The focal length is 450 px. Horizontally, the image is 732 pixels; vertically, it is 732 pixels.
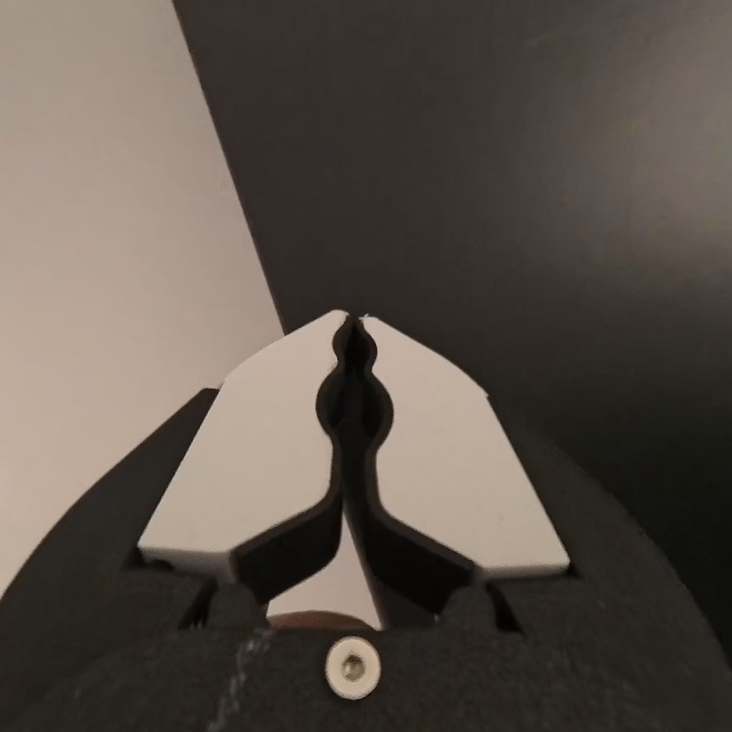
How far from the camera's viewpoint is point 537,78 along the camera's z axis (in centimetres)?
13.9

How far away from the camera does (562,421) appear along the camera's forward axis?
0.146 meters

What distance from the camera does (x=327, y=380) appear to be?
99mm

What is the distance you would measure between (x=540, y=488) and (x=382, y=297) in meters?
0.081

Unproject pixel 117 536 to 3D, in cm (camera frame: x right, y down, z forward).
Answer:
(-3.6, 2.5, 6.5)

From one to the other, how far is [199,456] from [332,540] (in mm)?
27

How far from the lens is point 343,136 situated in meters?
0.138

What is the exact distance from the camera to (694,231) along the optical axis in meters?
0.143

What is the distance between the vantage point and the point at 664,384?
0.146 meters

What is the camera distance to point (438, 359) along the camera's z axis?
108 millimetres

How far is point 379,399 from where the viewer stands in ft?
0.314

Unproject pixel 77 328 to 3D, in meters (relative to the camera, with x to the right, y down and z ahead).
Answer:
(-0.226, -0.030, 0.347)

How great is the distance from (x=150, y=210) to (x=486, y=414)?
34.2 cm

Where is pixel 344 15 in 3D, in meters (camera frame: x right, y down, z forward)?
(-0.007, -0.106, 0.135)

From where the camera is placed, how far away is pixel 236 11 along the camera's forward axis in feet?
0.435

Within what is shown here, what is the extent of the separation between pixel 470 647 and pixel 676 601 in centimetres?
3.1
